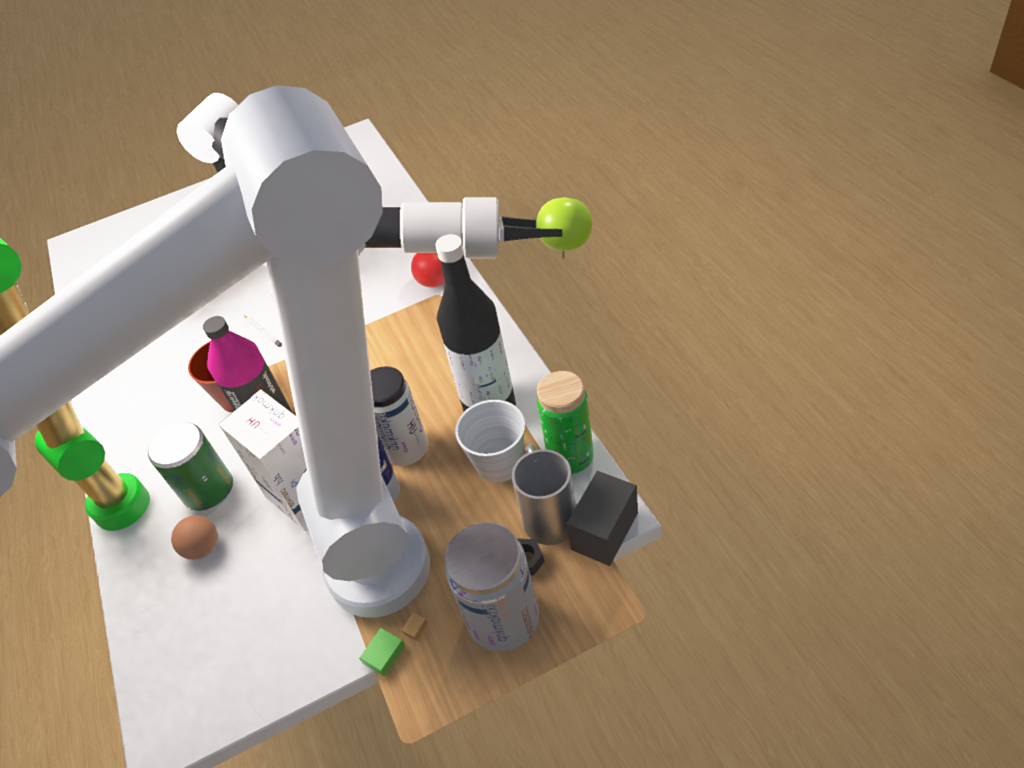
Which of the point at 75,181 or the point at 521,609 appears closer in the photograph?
the point at 521,609

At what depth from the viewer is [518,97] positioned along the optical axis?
3123 millimetres

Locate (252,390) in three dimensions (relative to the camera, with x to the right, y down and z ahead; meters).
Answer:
(-0.349, 0.009, 1.143)

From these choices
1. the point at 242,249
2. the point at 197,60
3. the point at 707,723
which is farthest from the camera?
the point at 197,60

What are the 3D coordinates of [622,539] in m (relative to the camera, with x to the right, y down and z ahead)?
(0.134, 0.189, 1.034)

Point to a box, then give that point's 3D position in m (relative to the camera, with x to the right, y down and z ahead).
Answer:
(603, 518), at (0.107, 0.157, 0.993)

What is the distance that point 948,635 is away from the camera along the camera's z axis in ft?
5.40

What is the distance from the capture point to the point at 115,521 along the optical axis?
3.743 feet

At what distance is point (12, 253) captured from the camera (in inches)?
34.90

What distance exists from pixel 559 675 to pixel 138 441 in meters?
0.93

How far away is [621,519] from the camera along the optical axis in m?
1.00

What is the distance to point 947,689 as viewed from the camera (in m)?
1.58

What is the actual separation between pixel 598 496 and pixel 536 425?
19.4 centimetres

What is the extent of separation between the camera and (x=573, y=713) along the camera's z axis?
1.65 meters

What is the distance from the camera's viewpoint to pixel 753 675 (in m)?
1.65

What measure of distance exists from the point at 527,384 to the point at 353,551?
0.41 meters

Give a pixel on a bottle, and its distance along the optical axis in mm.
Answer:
(471, 332), 1046 mm

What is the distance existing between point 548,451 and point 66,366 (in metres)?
0.53

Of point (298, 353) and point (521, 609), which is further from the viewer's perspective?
point (521, 609)
